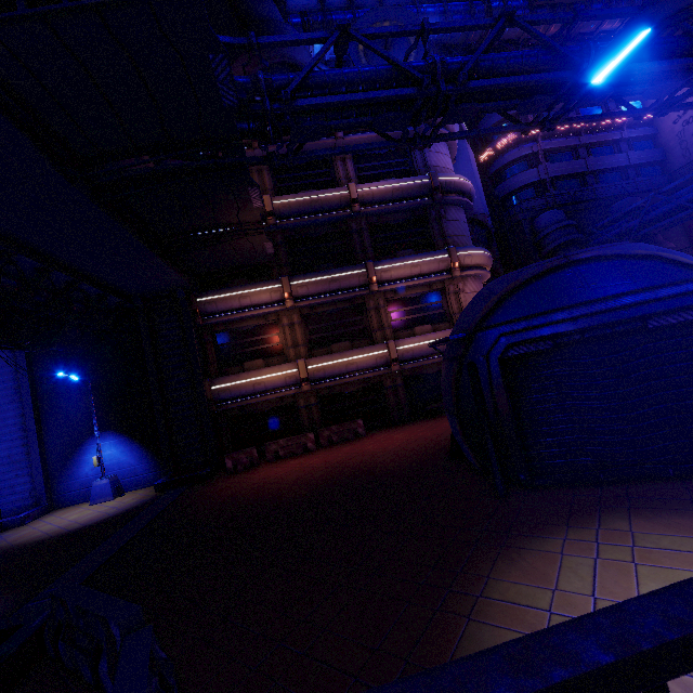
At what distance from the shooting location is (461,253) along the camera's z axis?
2038 cm

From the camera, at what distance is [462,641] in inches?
164

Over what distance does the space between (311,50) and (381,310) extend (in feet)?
81.8

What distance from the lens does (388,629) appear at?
4598 mm

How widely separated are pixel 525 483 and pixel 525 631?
4.36 m

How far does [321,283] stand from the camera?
19172 millimetres

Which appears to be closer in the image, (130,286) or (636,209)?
(130,286)

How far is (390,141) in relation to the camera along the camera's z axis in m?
11.9

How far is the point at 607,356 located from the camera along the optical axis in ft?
24.2

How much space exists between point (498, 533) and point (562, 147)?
42767 millimetres

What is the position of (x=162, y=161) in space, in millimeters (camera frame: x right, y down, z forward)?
(-10105, -10165, 19078)

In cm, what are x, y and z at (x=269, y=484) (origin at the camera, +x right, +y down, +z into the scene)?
(-289, 515, 1293)

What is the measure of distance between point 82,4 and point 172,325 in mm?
14279

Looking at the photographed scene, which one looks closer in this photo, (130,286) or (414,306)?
(130,286)

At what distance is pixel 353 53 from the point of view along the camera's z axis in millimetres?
21703

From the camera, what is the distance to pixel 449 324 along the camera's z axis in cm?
2092

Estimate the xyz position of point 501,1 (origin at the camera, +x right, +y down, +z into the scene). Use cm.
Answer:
(1364, -3028, 3042)

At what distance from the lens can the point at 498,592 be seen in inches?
190

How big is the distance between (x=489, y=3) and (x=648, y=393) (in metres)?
38.9

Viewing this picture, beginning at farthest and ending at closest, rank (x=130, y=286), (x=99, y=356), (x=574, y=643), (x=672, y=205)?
(x=672, y=205) → (x=99, y=356) → (x=130, y=286) → (x=574, y=643)

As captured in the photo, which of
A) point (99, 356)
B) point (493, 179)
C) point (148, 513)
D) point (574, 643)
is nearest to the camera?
point (574, 643)

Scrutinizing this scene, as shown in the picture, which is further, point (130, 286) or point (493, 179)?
point (493, 179)

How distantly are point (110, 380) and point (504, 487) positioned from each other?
60.2 feet
